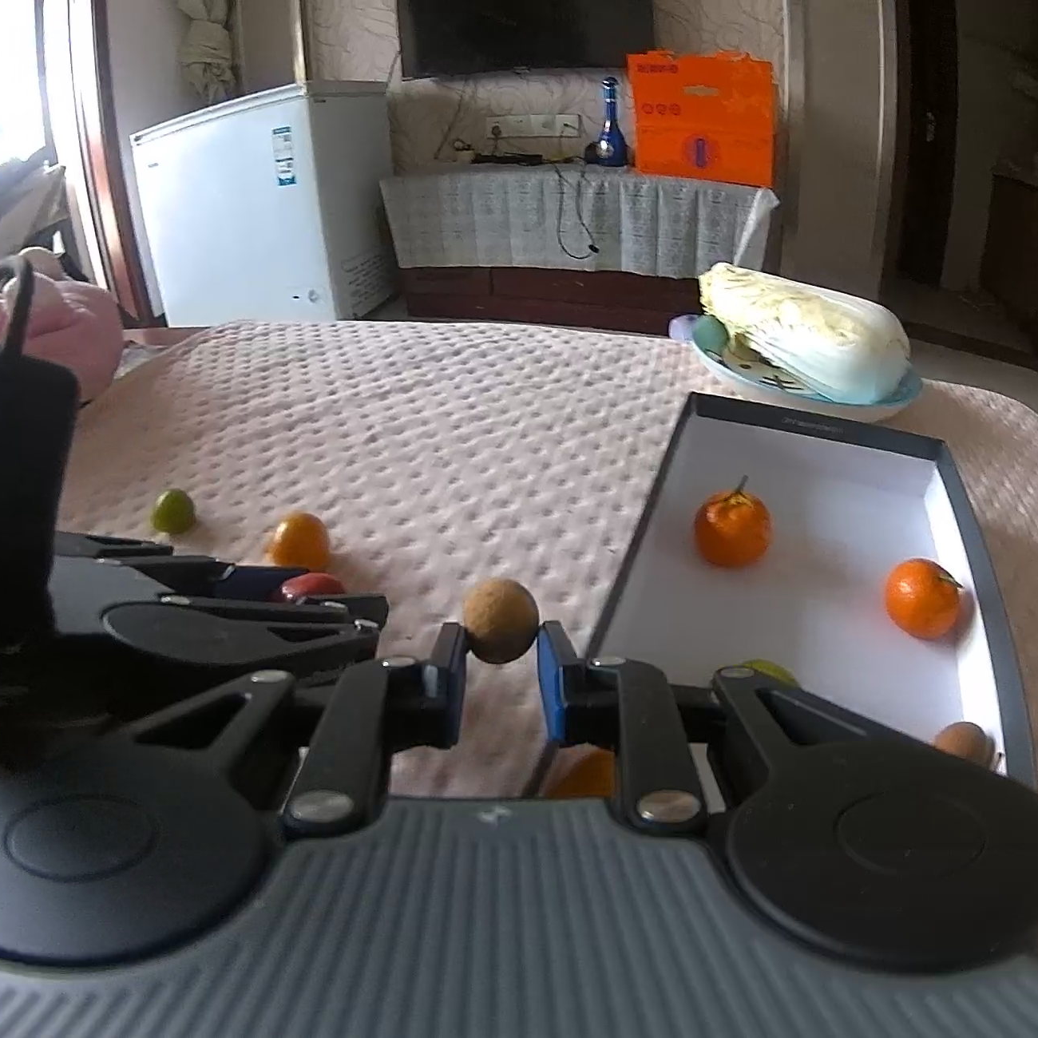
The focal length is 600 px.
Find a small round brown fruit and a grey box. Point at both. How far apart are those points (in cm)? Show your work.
Small round brown fruit: pixel (501, 619), depth ≈ 14.1 cm
Grey box: pixel (968, 511), depth ≈ 24.1 cm
Gap in the image plane ≈ 24.9 cm
Depth gap = 24.1 − 14.1 = 10.0 cm
Straight-line distance = √(gap in the image plane² + depth gap²) = √(24.9² + 10.0²) = 26.8 cm
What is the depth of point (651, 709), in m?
0.08
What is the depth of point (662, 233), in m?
1.58
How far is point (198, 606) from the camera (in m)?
0.15
